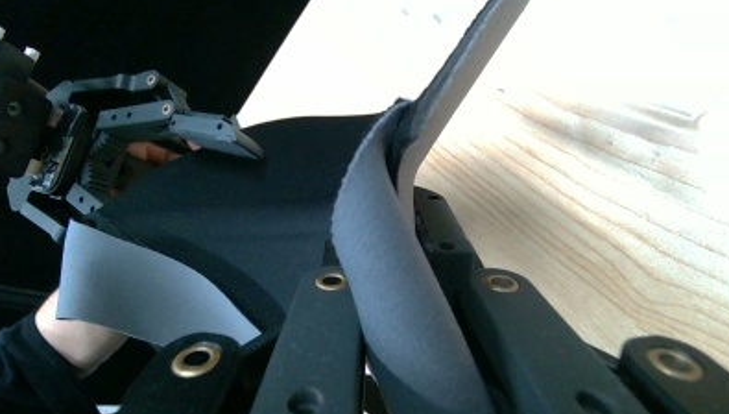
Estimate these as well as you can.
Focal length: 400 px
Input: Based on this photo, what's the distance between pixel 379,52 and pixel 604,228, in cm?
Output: 24.5 centimetres.
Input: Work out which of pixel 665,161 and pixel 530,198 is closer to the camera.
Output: Pixel 665,161.
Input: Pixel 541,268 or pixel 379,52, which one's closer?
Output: Pixel 541,268.
